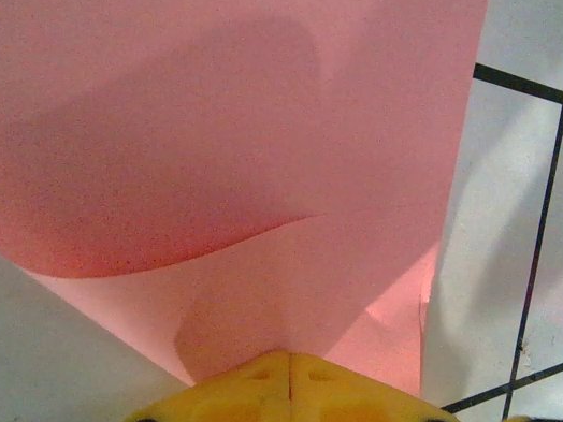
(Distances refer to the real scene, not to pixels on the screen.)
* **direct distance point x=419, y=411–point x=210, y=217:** 4.8 cm
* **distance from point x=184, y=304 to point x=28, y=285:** 2.6 cm
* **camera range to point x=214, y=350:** 8.3 cm
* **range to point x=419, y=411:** 6.6 cm
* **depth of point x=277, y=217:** 8.6 cm
